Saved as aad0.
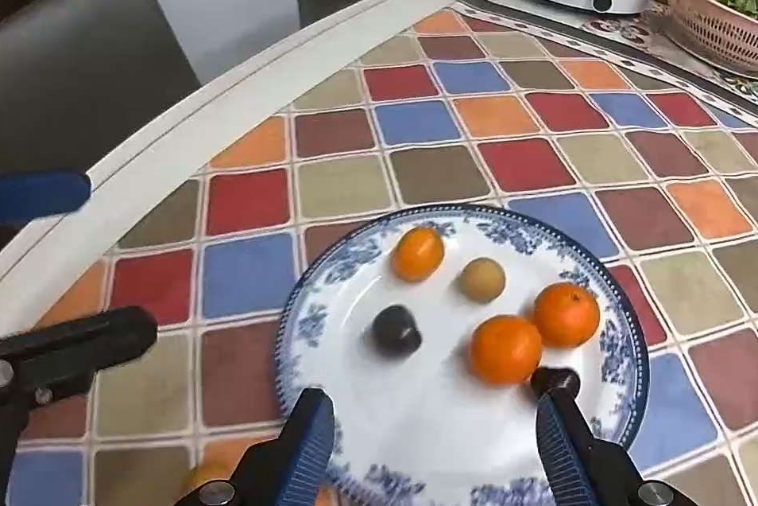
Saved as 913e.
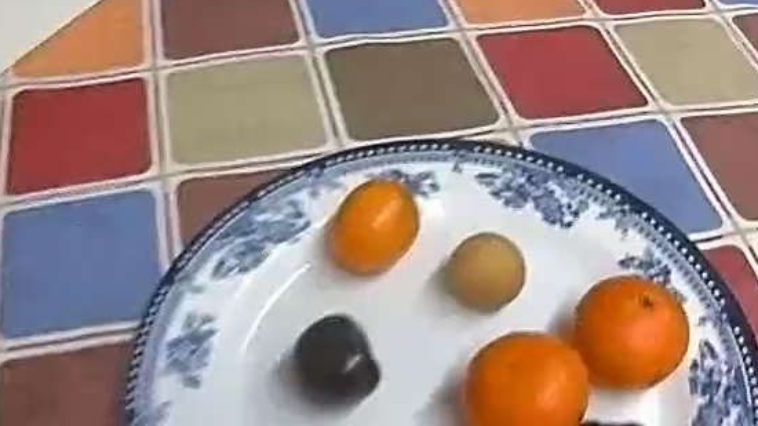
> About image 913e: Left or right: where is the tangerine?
right
